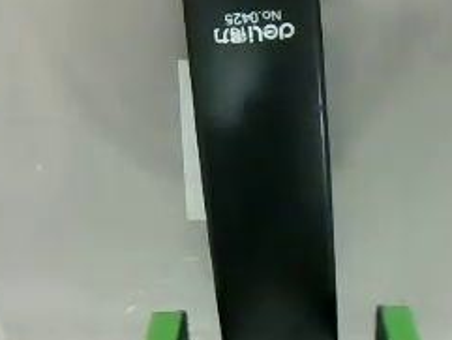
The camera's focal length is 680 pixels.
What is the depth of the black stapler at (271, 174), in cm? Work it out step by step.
Actual size ≈ 2.7 cm
Edges: (201, 180), (328, 170)
Apparent size = √((328 − 201)² + (180 − 170)²) = 127 px
Distance = focal length × actual size / apparent size = 680 × 2.7 / 127 = 14.5 cm
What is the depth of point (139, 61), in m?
0.175
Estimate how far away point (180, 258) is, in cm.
20.4
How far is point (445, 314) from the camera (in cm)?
22.2
